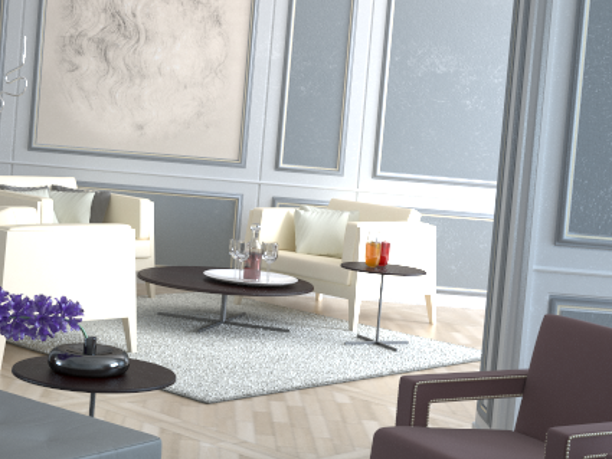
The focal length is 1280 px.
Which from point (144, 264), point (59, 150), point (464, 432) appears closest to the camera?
point (464, 432)

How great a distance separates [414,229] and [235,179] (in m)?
1.28

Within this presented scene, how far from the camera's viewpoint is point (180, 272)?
6.46 meters

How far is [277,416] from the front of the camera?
4.61m

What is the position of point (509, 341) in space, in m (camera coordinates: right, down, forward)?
(0.64, 0.36, 4.09)

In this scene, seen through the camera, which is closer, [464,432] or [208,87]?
[464,432]

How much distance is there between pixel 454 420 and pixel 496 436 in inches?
65.7

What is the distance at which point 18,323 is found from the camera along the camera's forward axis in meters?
3.13

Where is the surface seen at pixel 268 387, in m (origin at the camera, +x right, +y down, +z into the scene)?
(-0.15, 0.62, 5.03)

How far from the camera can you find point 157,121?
7551 millimetres

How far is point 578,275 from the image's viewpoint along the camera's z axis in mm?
4079

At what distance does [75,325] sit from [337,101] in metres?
4.61

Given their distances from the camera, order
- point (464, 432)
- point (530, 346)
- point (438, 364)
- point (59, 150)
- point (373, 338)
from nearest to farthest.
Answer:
1. point (464, 432)
2. point (530, 346)
3. point (438, 364)
4. point (373, 338)
5. point (59, 150)

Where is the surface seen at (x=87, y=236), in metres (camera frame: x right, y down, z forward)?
(-0.90, 0.03, 5.24)

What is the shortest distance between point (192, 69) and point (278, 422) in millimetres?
3469

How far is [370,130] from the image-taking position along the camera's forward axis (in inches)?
301

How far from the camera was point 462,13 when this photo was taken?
761 centimetres

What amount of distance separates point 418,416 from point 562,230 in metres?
1.15

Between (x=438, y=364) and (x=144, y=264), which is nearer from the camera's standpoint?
(x=438, y=364)

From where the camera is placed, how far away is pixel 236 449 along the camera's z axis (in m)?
4.12

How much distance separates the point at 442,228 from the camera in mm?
7729

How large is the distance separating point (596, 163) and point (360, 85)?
3.67 meters
